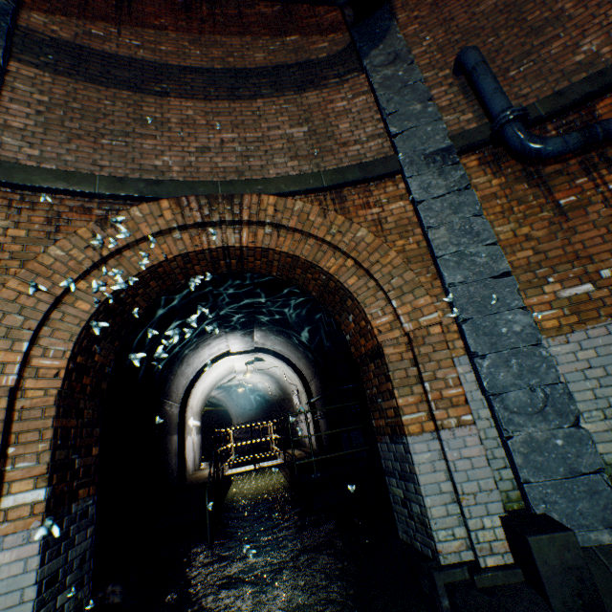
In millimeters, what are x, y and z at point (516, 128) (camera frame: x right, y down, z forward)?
(2355, -1981, 3418)

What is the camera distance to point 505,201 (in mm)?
3697

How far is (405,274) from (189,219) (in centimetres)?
267

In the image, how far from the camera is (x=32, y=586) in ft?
7.57

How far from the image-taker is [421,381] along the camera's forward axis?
3271 mm

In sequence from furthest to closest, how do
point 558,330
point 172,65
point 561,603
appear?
point 172,65
point 558,330
point 561,603

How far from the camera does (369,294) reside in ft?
12.1

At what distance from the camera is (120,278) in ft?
2.85

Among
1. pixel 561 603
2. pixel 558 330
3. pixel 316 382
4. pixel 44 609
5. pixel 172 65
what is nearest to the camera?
pixel 561 603

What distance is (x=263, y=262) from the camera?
168 inches

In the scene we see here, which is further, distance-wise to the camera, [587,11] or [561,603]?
[587,11]

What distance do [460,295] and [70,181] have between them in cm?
455

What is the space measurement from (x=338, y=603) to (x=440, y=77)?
704 cm

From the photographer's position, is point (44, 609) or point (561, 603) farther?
point (44, 609)

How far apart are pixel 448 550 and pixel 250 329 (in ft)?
22.6

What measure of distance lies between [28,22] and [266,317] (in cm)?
647

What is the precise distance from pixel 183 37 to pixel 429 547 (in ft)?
26.0

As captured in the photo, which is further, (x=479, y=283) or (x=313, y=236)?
(x=313, y=236)

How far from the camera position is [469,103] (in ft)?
13.9

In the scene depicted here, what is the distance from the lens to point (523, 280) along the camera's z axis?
3383 millimetres

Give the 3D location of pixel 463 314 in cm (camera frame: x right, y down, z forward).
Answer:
(167, 9, 325)

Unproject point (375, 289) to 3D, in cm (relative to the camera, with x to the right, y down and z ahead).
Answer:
(83, -20, 368)

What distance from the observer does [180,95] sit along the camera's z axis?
4660mm
